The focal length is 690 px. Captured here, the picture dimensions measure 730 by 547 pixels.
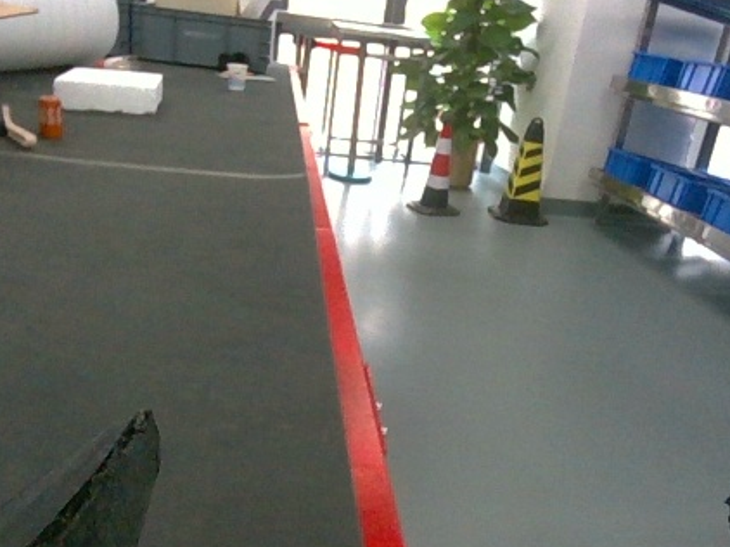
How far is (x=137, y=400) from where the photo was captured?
0.609 m

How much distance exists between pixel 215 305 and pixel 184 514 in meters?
0.356

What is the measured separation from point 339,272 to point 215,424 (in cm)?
38.9

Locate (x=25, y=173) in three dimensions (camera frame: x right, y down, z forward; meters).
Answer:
(-0.585, -0.171, 1.186)

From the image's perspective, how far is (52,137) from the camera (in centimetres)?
143.3

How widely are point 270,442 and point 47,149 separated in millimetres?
1024

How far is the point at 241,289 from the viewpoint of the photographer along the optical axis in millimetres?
854

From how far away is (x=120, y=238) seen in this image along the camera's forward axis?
3.158ft

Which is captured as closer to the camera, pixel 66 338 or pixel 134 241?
pixel 66 338

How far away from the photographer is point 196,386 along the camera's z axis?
2.109 feet

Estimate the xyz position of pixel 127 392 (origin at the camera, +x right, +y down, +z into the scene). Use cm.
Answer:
(-21.4, 10.7, 61.8)

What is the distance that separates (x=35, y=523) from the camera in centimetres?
7.4

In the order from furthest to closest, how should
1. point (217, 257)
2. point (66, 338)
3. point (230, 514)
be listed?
point (217, 257) > point (66, 338) > point (230, 514)

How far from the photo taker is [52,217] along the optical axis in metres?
1.002

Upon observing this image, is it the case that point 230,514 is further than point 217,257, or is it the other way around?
point 217,257

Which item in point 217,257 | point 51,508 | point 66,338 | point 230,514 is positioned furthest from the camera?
point 217,257

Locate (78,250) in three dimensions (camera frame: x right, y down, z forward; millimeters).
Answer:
(-375, -30, 903)

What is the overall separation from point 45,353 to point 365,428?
31.7 cm

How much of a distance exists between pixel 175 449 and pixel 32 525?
19.84 inches

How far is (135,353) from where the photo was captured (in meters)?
0.683

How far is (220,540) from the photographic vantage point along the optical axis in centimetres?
46.0

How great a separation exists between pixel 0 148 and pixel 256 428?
3.298ft
